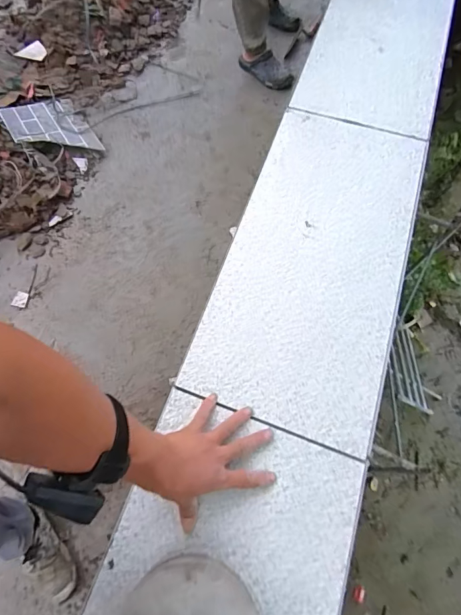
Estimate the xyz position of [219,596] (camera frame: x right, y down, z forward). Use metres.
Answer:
(-0.013, 0.312, 0.451)

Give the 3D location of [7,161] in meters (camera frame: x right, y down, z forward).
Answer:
(-0.771, -0.503, 1.243)

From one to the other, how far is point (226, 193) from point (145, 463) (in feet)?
3.770

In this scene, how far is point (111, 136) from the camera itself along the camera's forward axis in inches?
57.13

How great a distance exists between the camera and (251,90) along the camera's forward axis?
61.79 inches

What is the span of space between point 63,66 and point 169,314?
4.108 ft

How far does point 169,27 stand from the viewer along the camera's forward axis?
5.746 feet

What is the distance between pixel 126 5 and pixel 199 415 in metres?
2.032

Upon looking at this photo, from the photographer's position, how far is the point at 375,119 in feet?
2.405

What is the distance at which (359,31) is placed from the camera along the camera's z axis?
81.8 centimetres

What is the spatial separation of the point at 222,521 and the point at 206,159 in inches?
49.60

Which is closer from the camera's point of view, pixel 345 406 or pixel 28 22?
pixel 345 406

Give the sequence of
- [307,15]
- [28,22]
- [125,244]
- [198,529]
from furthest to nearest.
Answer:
[307,15]
[28,22]
[125,244]
[198,529]

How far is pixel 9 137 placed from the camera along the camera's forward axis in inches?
51.55

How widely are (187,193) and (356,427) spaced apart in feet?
3.508

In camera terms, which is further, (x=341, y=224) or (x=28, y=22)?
(x=28, y=22)

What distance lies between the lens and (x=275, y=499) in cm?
52.8

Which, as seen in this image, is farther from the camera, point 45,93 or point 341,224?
point 45,93

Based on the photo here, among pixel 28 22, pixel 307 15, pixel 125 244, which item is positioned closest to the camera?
pixel 125 244

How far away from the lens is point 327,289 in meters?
0.616

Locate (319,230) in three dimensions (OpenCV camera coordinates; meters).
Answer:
(0.148, -0.131, 0.647)

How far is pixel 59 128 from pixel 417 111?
1.229 meters

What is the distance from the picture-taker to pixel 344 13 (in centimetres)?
83.6
